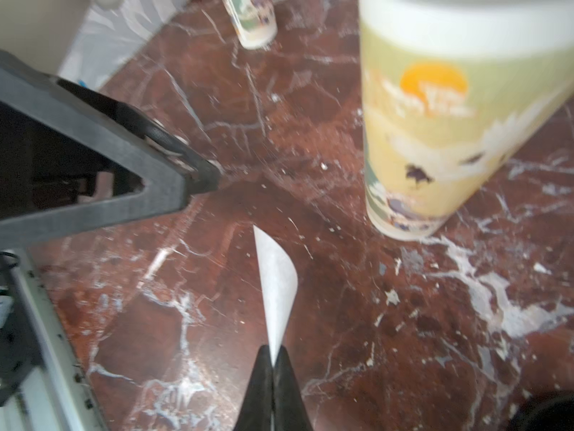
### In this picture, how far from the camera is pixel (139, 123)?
0.160 m

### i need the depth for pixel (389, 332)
0.179 m

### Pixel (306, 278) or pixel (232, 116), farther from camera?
pixel (232, 116)

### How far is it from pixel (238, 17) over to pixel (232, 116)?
0.135 m

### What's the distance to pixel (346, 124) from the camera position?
0.267 m

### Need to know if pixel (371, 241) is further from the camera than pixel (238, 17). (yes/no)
no

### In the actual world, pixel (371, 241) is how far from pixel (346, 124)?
0.126 m

